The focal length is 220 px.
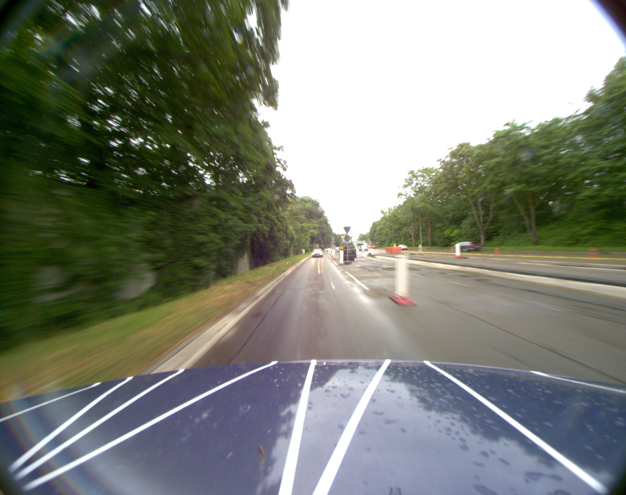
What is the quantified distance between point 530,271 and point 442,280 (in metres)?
4.88

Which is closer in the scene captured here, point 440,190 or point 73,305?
point 73,305

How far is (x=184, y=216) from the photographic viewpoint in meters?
8.93

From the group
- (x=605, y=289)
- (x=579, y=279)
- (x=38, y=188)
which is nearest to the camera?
(x=38, y=188)

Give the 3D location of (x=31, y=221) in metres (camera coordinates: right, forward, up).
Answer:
(-7.45, 5.78, 0.75)

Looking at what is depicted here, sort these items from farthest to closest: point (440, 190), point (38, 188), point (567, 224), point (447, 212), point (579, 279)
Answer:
point (447, 212)
point (440, 190)
point (567, 224)
point (579, 279)
point (38, 188)

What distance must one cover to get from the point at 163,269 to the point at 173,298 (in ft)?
4.33

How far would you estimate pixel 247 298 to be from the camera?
709 centimetres

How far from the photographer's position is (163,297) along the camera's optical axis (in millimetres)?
8367

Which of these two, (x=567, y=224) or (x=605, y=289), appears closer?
(x=605, y=289)

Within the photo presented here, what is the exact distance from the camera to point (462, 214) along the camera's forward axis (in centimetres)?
4039

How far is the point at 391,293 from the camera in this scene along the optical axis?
7763 millimetres

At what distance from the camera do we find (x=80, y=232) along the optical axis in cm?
605

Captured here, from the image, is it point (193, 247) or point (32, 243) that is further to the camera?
point (193, 247)

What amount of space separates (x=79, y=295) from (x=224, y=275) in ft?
26.0

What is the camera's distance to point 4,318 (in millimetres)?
4798

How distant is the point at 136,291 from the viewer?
8.30 metres

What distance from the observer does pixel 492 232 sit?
34.2 m

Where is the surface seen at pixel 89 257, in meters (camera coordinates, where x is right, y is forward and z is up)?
(-6.25, 6.12, -0.20)

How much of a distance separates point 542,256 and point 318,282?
21053 millimetres

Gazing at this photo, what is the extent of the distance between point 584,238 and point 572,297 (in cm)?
2213

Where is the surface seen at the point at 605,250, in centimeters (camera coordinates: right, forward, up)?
(2435, 1835, -1)

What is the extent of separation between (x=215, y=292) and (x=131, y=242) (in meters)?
3.07
